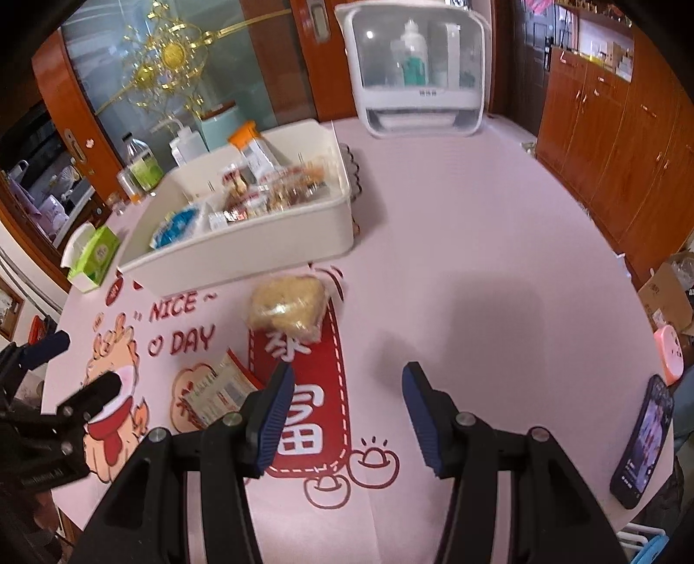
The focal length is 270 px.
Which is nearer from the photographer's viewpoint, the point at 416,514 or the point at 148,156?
the point at 416,514

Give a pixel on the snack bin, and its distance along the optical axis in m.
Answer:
[243,260], 0.280 m

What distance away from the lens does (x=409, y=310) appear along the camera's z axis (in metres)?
0.256

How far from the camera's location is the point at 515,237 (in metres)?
0.287

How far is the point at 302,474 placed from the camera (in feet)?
0.615

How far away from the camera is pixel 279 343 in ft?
0.842

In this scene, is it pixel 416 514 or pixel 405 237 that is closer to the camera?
pixel 416 514

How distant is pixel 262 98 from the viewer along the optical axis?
502 mm

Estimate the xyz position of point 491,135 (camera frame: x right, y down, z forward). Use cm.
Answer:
(31.9, -36.5, 44.4)

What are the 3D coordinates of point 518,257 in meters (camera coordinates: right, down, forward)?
(0.207, -0.051, 0.270)

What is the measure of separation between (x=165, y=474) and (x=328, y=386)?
18.5 centimetres

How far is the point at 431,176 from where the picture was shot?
0.369 metres

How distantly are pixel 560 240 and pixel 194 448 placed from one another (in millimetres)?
423

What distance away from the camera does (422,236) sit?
304 millimetres

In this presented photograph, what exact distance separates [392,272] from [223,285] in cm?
20.9

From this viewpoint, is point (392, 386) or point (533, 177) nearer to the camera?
point (392, 386)

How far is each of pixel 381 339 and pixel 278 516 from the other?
7.57 inches

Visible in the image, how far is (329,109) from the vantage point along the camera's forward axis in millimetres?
540
